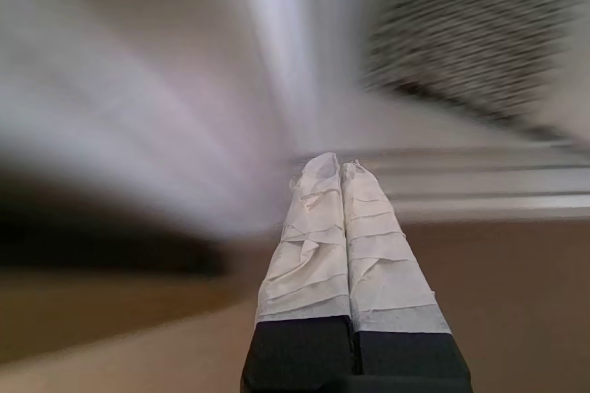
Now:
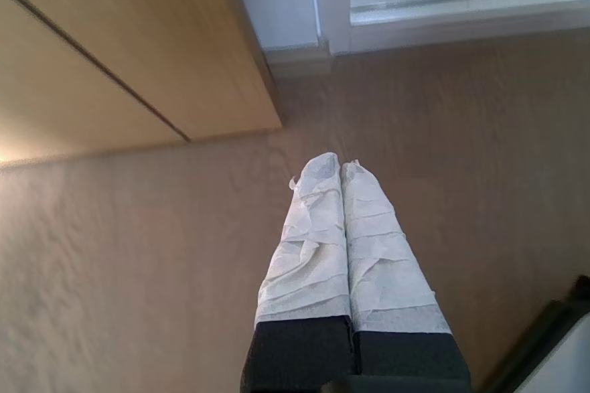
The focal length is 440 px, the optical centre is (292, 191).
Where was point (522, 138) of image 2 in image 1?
[471, 333]
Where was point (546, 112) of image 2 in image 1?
[496, 307]
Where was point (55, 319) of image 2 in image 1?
out of view
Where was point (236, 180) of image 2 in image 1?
[185, 355]
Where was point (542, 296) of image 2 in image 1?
out of view
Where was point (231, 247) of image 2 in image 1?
out of view
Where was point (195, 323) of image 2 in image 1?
out of view
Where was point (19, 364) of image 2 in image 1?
out of view
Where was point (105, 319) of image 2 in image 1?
out of view
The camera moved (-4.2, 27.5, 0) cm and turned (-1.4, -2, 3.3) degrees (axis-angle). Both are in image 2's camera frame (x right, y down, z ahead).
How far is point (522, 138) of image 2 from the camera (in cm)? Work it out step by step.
Match in image 1: (471, 333)
Lens distortion: small
Without the rotation = (471, 333) rotated by (1.4, 2, -3.3) degrees = (495, 312)
Parallax in y = 312 - 138 = 174 px
Pixels from centre = 312 - 191 = 121 px
Depth = (focal length * move down - pixels from centre * move ahead) / parallax = (440 * 27.5 - 121 * 0) / 174 = (12100 - 0) / 174 = 12100 / 174 = 69.5 cm
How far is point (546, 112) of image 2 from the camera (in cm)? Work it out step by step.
Match in image 1: (496, 307)
Lens distortion: small
Without the rotation = (496, 307) rotated by (1.4, 2, -3.3) degrees = (520, 285)
Parallax in y = 285 - 112 = 173 px
Pixels from centre = 285 - 191 = 94 px
Depth = (focal length * move down - pixels from centre * move ahead) / parallax = (440 * 27.5 - 94 * 0) / 173 = (12100 - 0) / 173 = 12100 / 173 = 69.9 cm
